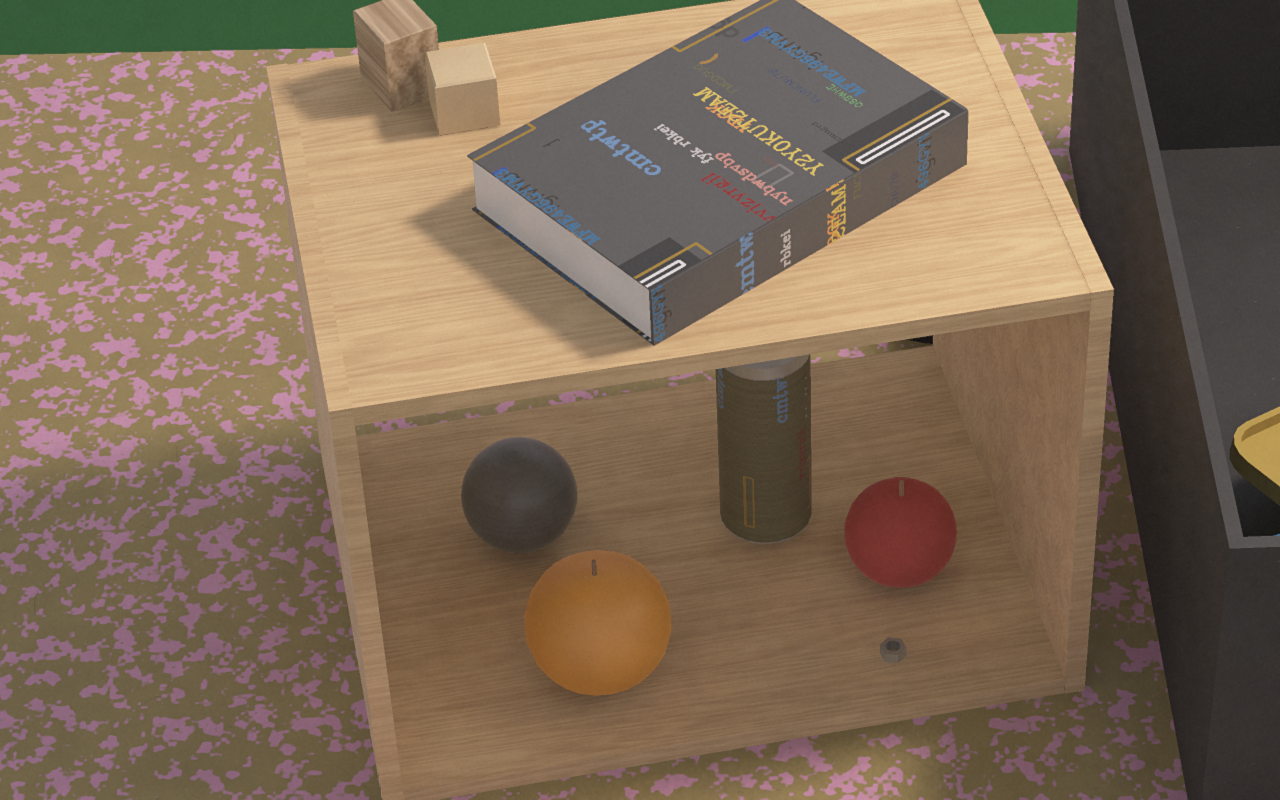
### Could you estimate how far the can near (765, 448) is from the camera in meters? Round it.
1.8

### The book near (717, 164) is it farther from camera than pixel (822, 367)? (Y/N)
N

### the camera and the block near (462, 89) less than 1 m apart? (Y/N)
N

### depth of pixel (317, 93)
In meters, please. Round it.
1.8

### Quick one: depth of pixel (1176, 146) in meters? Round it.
2.2

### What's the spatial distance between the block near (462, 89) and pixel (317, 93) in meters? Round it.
0.1

